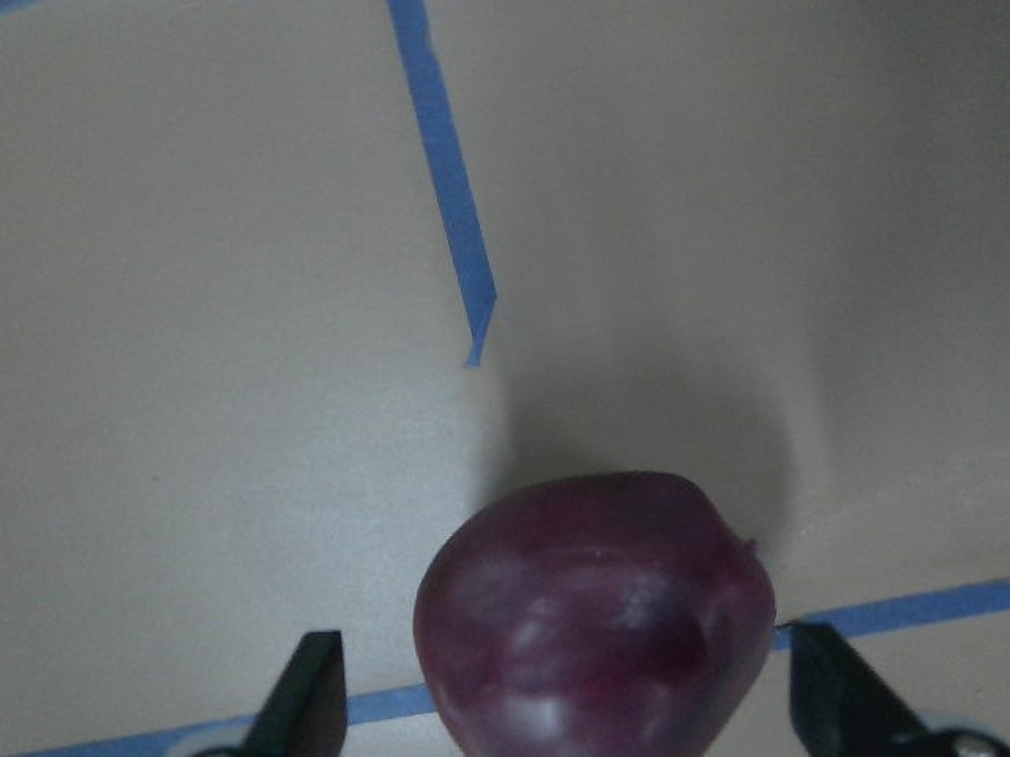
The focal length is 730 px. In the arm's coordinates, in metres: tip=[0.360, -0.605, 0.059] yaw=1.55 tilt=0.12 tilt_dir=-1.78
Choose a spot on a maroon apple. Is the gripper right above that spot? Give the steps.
Maroon apple: at (594, 615)
Going straight down, the gripper lands at: (563, 633)
Gap right in the picture ≈ 0.007 m
Gap up in the picture ≈ 0.003 m
Picture right, in the arm's axes = (cos(yaw), sin(yaw)) = (cos(1.55), sin(1.55)) = (0.021, 1.000)
Picture up, in the arm's axes = (-sin(yaw), cos(yaw)) = (-1.000, 0.021)
Move = gap right × picture right + gap up × picture up = 0.007 × (0.021, 1.000) + 0.003 × (-1.000, 0.021) = (-0.003, 0.007) m
Goal = tip + move = (0.360, -0.605) + (-0.003, 0.007) = (0.357, -0.598) m
Length of the move = √((-0.003)² + 0.007²) = 0.008 m
Lined up (within 0.02 m)? 0.008 < 0.02, so yes
